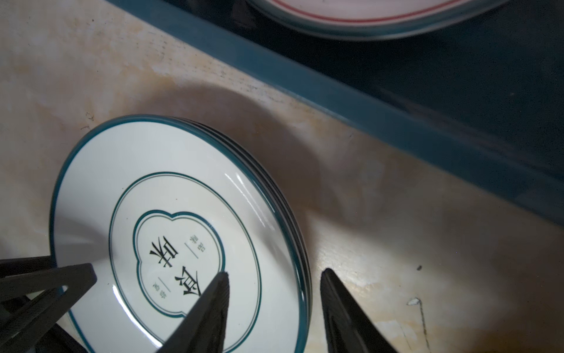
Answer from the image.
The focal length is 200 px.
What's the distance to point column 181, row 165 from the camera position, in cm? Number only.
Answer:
12.8
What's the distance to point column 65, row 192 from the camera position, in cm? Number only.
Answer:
14.5
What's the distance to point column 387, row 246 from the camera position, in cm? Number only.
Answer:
12.1
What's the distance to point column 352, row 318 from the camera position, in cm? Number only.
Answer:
6.4
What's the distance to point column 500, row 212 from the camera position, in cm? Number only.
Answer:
10.3
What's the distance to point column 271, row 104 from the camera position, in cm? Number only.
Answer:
13.1
